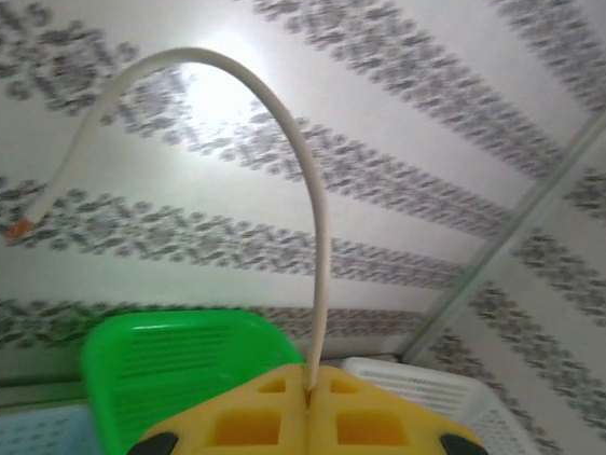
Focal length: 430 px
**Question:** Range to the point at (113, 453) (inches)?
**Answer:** 13.4 in.

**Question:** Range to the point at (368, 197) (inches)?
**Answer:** 22.5 in.

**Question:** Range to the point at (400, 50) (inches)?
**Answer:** 17.6 in.

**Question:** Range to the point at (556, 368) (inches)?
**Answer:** 28.6 in.

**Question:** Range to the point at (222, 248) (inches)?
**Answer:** 19.6 in.

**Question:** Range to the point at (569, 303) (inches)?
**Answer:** 28.6 in.

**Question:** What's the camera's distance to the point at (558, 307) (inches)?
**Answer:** 29.0 in.

